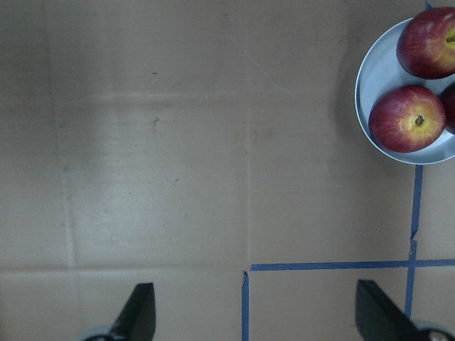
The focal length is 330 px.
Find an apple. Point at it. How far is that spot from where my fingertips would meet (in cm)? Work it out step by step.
Where the fingertips would meet: at (253, 290), depth ~ 16.0 cm
Apple: at (407, 121), depth ~ 36.7 cm
Ahead = object depth - fingertip depth = 36.7 - 16.0 = 20.7 cm
Right of the fingertips ~ 18.7 cm
Down from the fingertips ~ -11.4 cm
Total distance = sqrt(ahead**2 + right**2 + down**2) = sqrt(20.7**2 + 18.7**2 + (-11.4)**2) = 30.1 cm
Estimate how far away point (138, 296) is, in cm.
13.1
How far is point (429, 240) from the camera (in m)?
0.464
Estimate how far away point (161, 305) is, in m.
0.476
